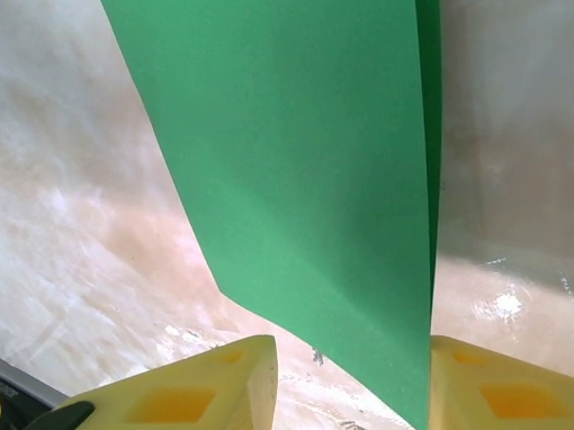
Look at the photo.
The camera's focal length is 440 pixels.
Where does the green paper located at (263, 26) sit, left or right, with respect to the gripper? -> Left
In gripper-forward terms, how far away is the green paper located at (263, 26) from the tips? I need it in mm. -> 36 mm
